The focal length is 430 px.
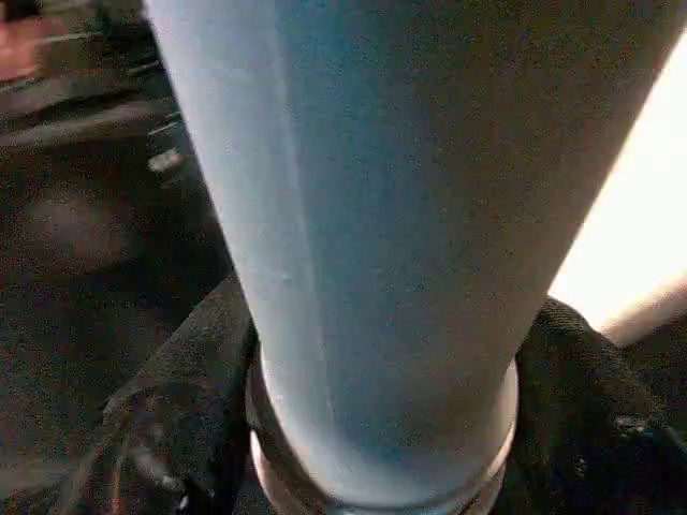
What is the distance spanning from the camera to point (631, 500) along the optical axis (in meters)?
0.06

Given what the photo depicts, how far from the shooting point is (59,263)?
0.17 m

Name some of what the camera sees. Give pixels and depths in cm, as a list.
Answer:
- leg (408,236): 4.7 cm

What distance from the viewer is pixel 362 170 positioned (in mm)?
43

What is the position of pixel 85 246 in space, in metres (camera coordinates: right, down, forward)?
(-0.107, -0.007, 0.175)

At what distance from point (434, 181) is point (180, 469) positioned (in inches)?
2.13

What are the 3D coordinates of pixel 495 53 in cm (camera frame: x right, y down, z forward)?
(1.3, -1.8, 3.6)

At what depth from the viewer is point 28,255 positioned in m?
0.17

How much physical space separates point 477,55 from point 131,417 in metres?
0.07

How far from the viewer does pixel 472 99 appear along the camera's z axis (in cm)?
3.8

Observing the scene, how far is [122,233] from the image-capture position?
0.18 meters

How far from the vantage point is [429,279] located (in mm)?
51

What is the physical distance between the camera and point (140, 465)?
60 mm
